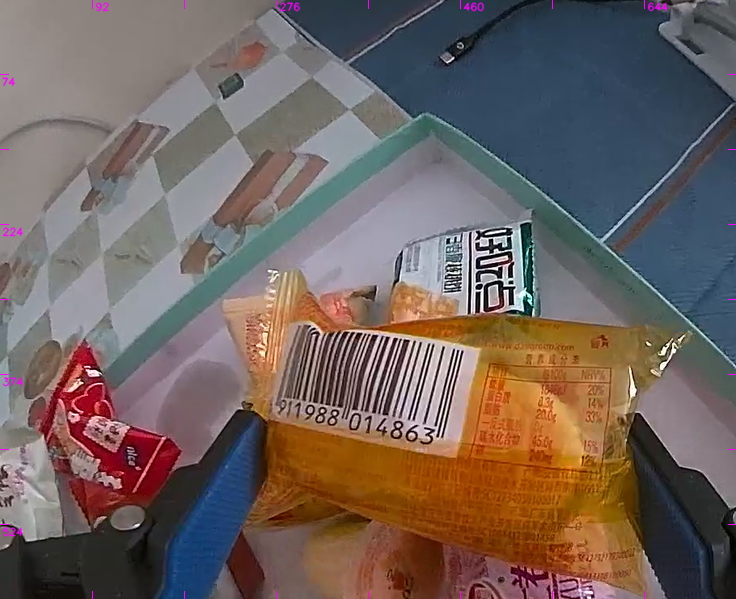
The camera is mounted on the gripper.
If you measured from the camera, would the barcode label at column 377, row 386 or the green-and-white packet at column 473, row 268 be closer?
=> the barcode label
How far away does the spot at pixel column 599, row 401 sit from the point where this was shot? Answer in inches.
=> 3.5 inches
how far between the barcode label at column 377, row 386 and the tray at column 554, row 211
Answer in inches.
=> 4.5 inches
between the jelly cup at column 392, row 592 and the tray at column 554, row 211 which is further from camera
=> the tray
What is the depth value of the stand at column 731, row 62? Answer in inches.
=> 7.9 inches
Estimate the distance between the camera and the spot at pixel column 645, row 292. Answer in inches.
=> 5.9 inches
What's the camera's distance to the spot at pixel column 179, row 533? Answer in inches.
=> 2.9 inches
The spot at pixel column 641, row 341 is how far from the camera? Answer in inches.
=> 3.8 inches
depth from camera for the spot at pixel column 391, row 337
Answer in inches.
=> 4.3 inches
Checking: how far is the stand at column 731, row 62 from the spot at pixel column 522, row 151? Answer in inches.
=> 5.6 inches
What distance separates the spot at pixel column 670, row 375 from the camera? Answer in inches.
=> 6.2 inches
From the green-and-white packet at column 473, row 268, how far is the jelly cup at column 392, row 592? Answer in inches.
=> 4.6 inches
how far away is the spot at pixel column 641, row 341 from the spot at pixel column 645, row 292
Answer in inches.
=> 2.6 inches
